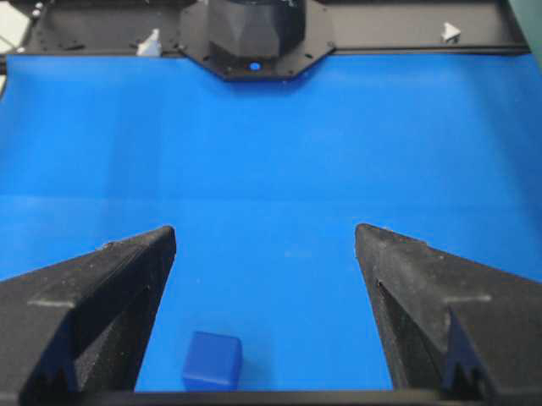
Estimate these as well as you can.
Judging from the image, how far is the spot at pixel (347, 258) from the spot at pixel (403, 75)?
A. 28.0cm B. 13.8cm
A
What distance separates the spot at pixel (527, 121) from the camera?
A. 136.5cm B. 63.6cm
B
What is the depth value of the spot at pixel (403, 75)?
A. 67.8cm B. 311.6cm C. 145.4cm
A
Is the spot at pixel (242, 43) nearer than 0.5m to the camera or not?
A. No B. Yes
A
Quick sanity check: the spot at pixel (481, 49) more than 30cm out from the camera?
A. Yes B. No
A
